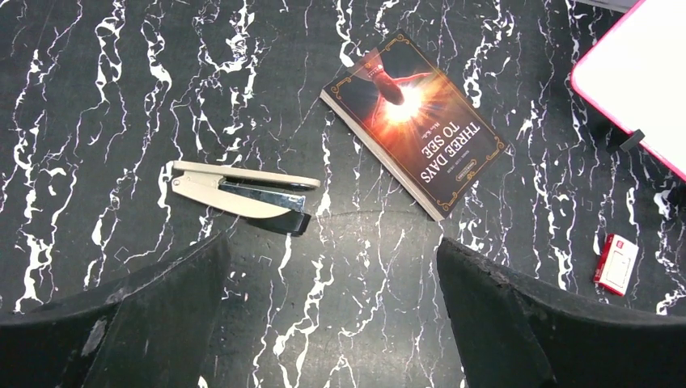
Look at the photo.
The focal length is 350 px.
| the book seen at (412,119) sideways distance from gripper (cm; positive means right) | 9.6 |
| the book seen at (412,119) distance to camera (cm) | 43.0 |
